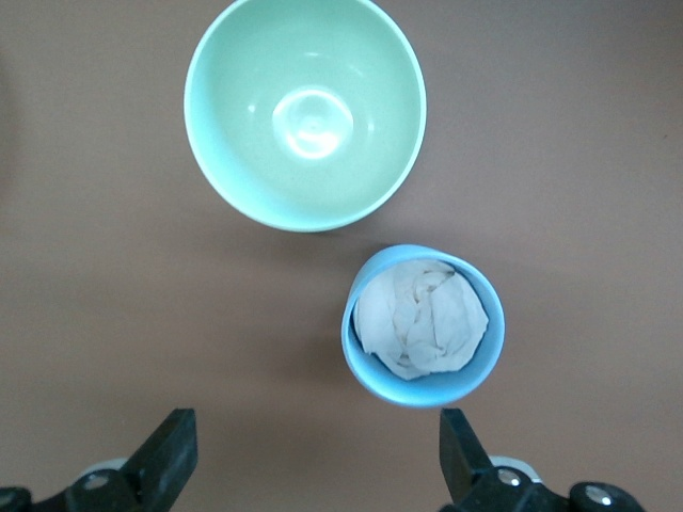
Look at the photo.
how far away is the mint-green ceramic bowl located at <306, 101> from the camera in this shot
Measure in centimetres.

About 26.7 cm

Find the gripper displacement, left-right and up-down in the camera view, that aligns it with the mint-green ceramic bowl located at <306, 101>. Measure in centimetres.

1.5 cm to the left, 15.5 cm up

